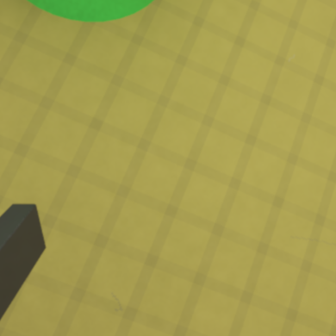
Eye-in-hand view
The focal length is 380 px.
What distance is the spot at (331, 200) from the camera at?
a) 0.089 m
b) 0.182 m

b

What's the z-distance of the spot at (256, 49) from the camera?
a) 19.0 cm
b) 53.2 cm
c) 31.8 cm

a

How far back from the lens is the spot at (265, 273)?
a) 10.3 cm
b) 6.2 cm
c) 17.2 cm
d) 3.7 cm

c

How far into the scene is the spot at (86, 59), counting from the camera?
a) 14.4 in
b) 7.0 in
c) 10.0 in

b

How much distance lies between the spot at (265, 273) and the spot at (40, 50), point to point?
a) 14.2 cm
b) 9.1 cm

a

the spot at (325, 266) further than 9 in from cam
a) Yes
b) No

b

